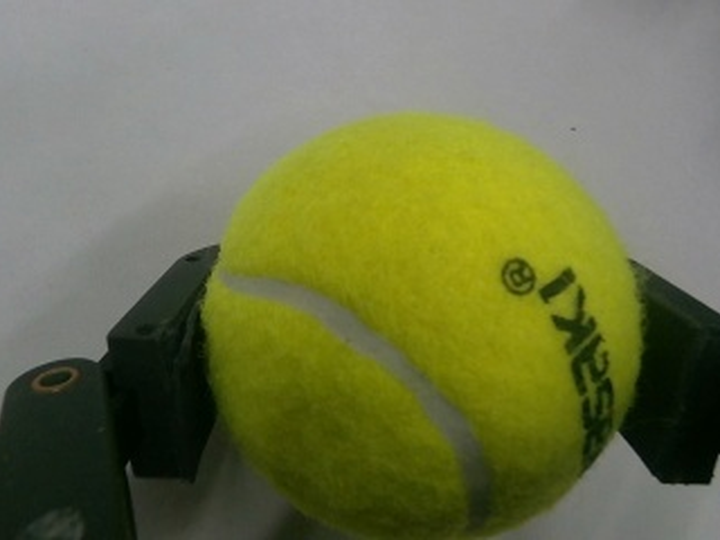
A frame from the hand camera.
- How far does the camera sit from the ball located at [424, 327]?
(A) 133mm
(B) 26mm
(C) 45mm
(D) 77mm
- (C) 45mm
- How far does the camera sit from the spot at [664, 428]?
(A) 76mm
(B) 35mm
(C) 16mm
- (A) 76mm
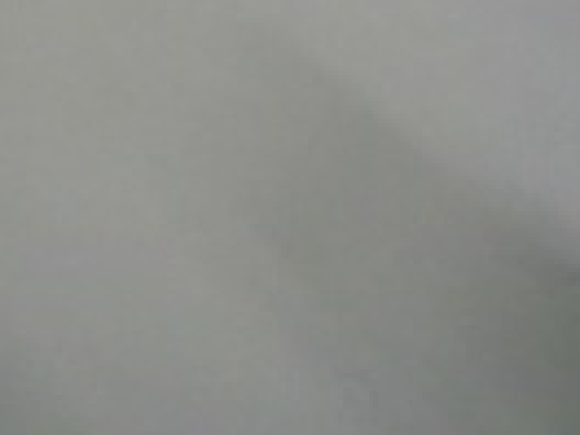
- How far does the camera sit from the spot at [265, 81]?
(A) 42mm
(B) 83mm
(C) 163mm
- (C) 163mm
- How far does the camera sit from the spot at [459, 243]?
(A) 144mm
(B) 98mm
- (A) 144mm
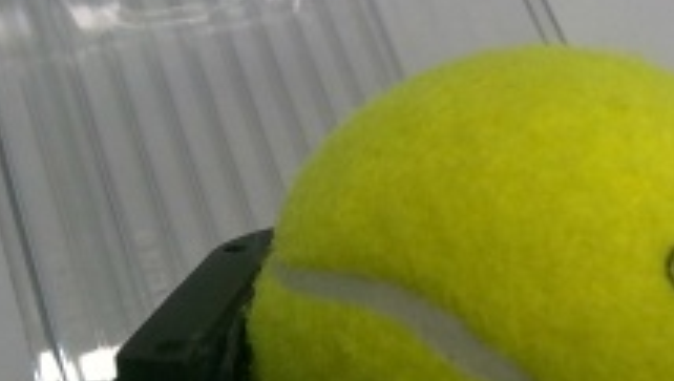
- How far does the camera sit from the ribbed tray located at [196, 77]?
(A) 301mm
(B) 212mm
- (B) 212mm
- How far does the camera sit from the spot at [187, 190]?
(A) 198mm
(B) 298mm
- (A) 198mm
